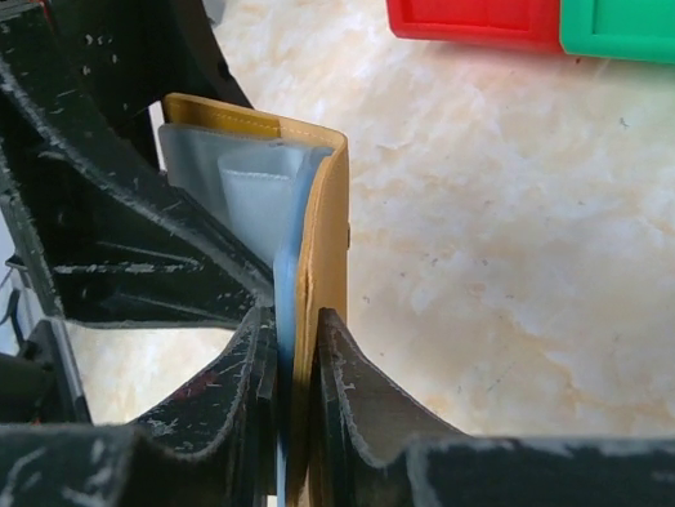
- How far back from the lens is the surface at x=253, y=181, in metres?
- The distance between the lens and the surface at x=253, y=181 is 0.169 m.
- What distance separates the surface at x=647, y=190 from the camera, in metres?
- From where the picture was taken, the surface at x=647, y=190 is about 0.231 m away.
- how far apart the surface at x=647, y=190 and the surface at x=269, y=364
Measure in metres.
- The estimated distance from the surface at x=269, y=364 to the surface at x=647, y=190 is 0.194 m.
- Distance of the surface at x=638, y=234 from the lens, in metres?
- The distance from the camera to the surface at x=638, y=234 is 0.227 m.
- In the actual world, the surface at x=401, y=379 is how far from the surface at x=568, y=400, in metres?
- The surface at x=401, y=379 and the surface at x=568, y=400 are 0.079 m apart.
- How much further away from here is the surface at x=568, y=400 than the surface at x=269, y=364, in metres?
- Subtracting the depth of the surface at x=269, y=364 from that of the surface at x=568, y=400 gives 0.116 m.
- How far into the scene is the surface at x=401, y=379, counting from the camera, in metres?
- Measured from the camera, the surface at x=401, y=379 is 0.273 m away.
- I'd like the distance from the camera to the surface at x=180, y=29. Measure in metres.
- The z-distance from the camera to the surface at x=180, y=29 is 0.189 m.
